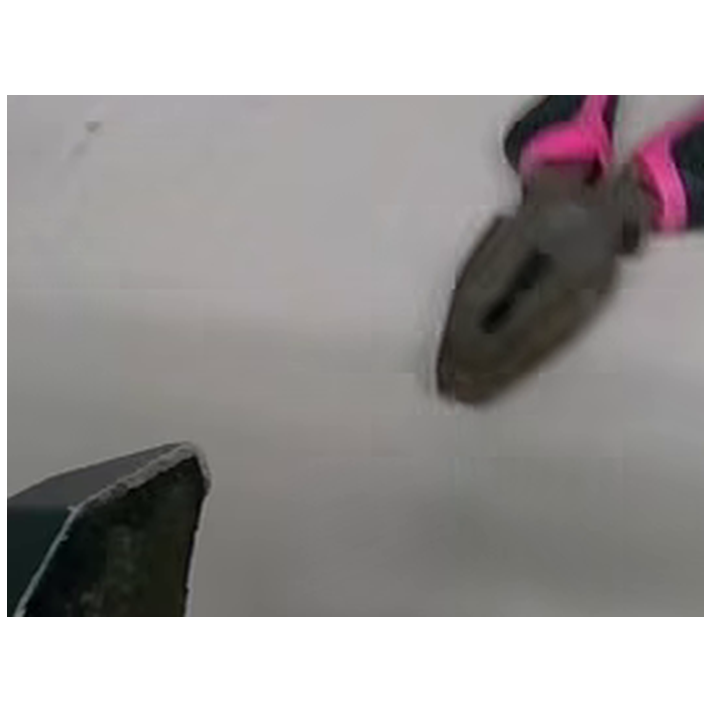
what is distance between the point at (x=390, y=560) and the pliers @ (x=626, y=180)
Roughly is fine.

about 10 cm

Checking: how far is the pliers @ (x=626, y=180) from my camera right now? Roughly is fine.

about 20 cm

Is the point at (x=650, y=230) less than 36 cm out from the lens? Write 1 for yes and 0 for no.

1

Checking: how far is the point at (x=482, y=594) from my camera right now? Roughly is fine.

about 15 cm

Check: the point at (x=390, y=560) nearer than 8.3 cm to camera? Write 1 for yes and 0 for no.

0

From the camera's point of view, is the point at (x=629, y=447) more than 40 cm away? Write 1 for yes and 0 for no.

0

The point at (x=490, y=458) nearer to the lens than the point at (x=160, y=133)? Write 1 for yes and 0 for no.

1

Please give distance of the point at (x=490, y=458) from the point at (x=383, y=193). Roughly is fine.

about 7 cm

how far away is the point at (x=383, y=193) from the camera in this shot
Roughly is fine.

about 22 cm

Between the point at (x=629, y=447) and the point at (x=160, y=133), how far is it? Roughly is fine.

about 14 cm

